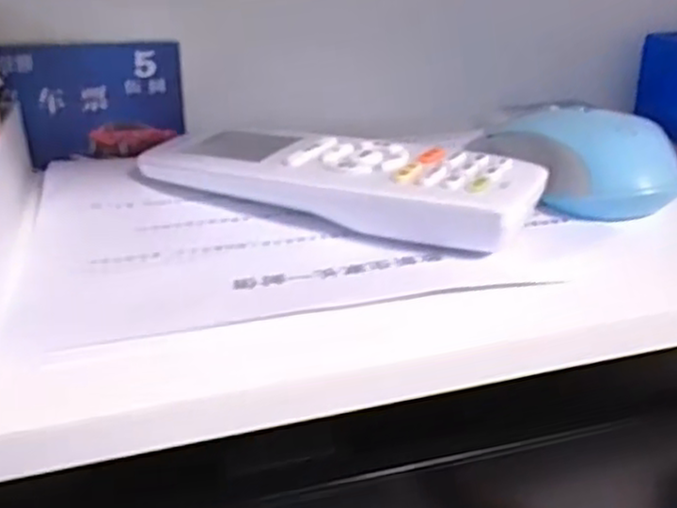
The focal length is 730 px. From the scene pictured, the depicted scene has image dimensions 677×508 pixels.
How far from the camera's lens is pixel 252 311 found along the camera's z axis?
0.226 m

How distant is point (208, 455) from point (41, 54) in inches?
16.51

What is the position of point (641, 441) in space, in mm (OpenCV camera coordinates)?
(294, 182, 700)

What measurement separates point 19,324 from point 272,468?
0.454m

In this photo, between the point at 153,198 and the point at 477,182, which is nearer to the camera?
the point at 477,182

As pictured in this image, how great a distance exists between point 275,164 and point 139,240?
0.057 m

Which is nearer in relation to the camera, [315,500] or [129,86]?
[129,86]

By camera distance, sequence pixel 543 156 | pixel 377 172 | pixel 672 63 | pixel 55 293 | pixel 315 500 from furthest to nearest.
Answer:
pixel 315 500
pixel 672 63
pixel 543 156
pixel 377 172
pixel 55 293

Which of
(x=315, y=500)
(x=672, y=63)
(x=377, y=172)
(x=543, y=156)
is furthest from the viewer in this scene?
(x=315, y=500)

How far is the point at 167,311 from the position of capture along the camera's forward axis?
225 mm

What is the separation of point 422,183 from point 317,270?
4.6 cm

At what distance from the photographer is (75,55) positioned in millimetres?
307

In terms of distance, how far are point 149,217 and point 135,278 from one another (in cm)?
5.0

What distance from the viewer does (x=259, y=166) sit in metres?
0.277

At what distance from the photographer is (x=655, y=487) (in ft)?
2.263

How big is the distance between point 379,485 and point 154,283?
45.9 cm

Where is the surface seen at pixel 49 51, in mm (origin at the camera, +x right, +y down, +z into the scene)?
(-120, -84, 304)

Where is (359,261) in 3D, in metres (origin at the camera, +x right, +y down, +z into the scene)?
(0.007, 0.002, 0.246)

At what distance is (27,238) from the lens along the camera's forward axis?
26.2cm

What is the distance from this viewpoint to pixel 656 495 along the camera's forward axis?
27.10 inches

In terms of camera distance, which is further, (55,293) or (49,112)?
(49,112)

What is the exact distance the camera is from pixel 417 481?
25.31 inches

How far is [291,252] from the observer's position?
0.254m
